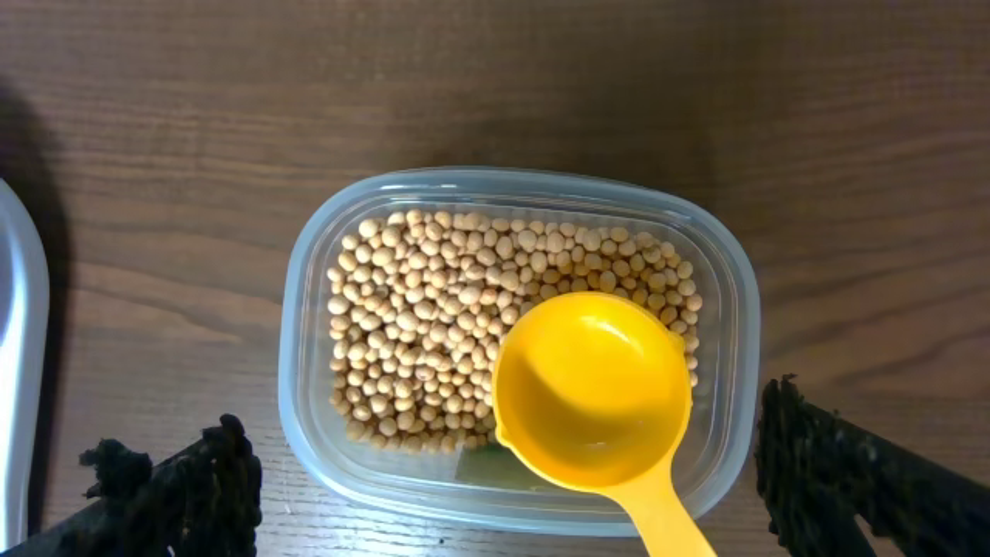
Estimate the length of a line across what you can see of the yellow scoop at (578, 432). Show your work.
Physical size ≈ 6.0 cm
Opposite edges: (504, 443), (688, 417)
Size in pixels = √((688 − 504)² + (443 − 417)²) = 186 px
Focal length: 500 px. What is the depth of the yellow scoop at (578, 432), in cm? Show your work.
Depth = focal length × physical size ÷ size in pixels = 500 × 6.0 ÷ 186 = 16.1 cm
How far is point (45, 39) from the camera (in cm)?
25.4
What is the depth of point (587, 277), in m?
0.19
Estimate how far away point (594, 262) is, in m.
0.19
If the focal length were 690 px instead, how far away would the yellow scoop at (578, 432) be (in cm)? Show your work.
Depth = focal length × physical size ÷ size in pixels = 690 × 6.0 ÷ 186 = 22.3 cm
